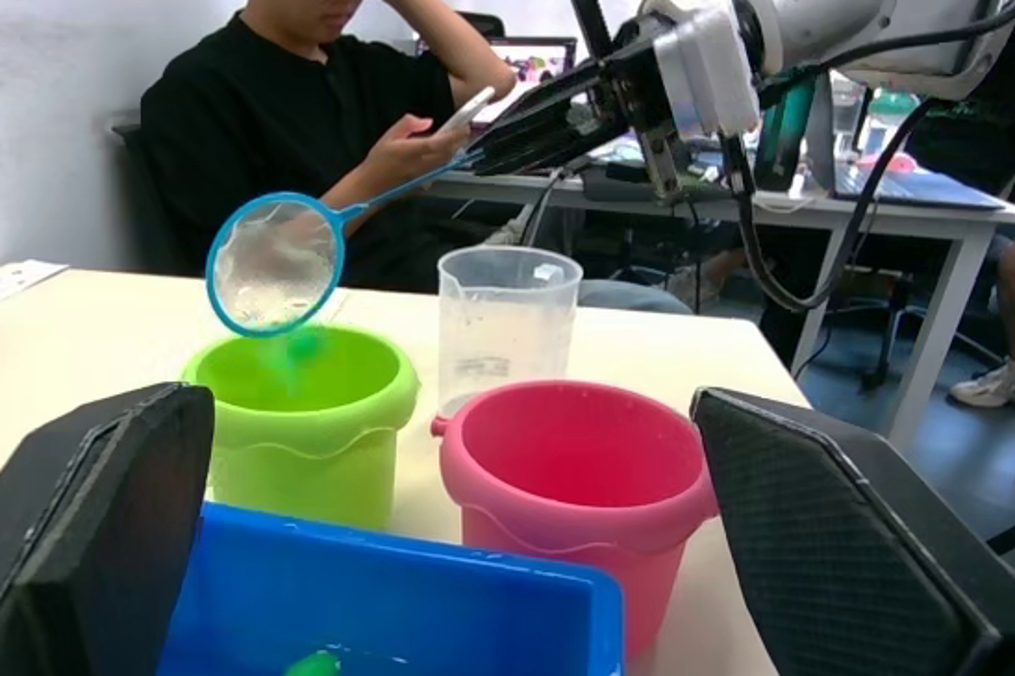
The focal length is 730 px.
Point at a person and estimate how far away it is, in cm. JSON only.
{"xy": [328, 100], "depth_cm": 99.2}
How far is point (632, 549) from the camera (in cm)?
25.3
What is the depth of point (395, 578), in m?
0.247
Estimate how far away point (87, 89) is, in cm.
85.3
